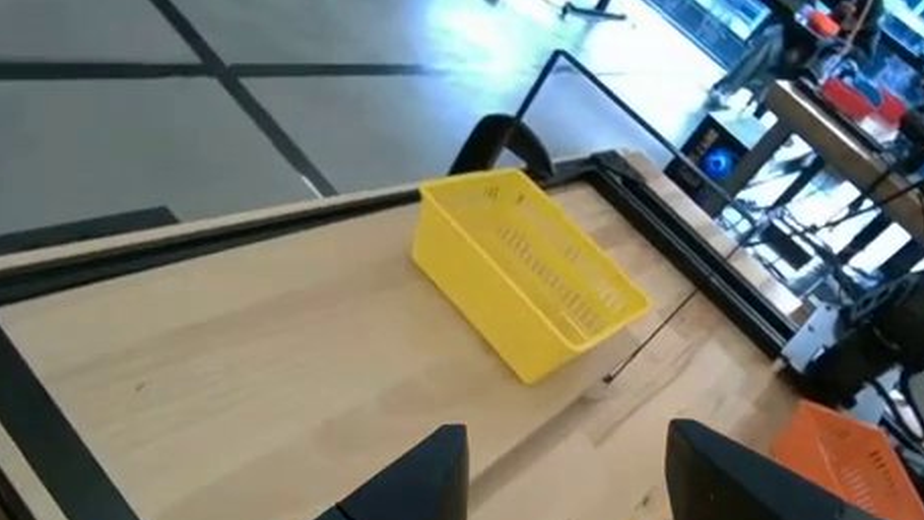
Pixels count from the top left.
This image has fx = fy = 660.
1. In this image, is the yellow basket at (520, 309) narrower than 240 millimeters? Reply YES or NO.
YES
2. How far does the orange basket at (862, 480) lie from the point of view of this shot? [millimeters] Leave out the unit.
612
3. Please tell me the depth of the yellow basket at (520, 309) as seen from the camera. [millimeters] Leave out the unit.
427
